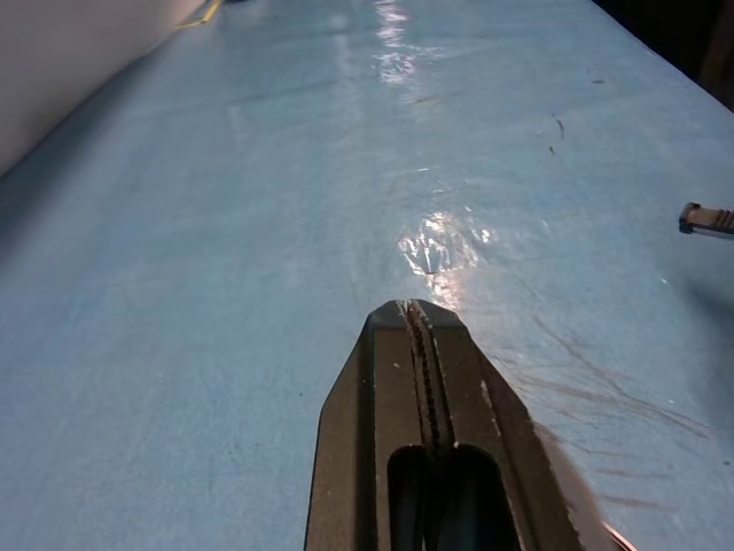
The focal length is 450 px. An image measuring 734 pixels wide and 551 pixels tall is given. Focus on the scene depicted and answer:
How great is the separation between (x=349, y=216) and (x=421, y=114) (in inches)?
5.55

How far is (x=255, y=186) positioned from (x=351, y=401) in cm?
33.3

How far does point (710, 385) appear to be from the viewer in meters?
0.20

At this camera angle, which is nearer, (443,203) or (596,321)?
(596,321)

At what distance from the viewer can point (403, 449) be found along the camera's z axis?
6.1 centimetres

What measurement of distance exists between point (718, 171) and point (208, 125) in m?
0.45

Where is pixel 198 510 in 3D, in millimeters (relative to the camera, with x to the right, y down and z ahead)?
(-78, 107, 207)

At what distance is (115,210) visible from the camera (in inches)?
15.67

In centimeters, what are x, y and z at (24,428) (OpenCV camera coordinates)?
(-20.0, 8.7, 26.0)

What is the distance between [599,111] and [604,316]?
0.20 metres

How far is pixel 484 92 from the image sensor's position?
40.5 cm

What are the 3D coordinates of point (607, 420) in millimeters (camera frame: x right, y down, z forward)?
(106, 62, 196)

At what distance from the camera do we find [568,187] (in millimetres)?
300

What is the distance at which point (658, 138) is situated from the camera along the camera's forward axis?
1.040 feet

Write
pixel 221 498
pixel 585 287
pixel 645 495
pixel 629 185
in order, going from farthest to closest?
pixel 629 185 → pixel 585 287 → pixel 221 498 → pixel 645 495

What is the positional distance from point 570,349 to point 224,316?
20.3cm

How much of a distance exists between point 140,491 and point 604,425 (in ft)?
0.73

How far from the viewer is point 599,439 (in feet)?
0.63

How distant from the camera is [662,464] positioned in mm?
180

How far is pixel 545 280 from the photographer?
0.25 meters

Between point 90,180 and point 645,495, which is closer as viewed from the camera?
point 645,495

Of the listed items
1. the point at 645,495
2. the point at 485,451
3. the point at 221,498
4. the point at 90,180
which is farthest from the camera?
the point at 90,180

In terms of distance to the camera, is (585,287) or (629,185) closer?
(585,287)
